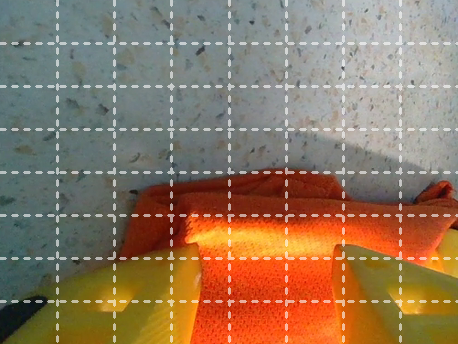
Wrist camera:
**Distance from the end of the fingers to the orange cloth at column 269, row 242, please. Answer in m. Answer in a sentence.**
The orange cloth at column 269, row 242 sits 0.008 m from the gripper's fingertips.

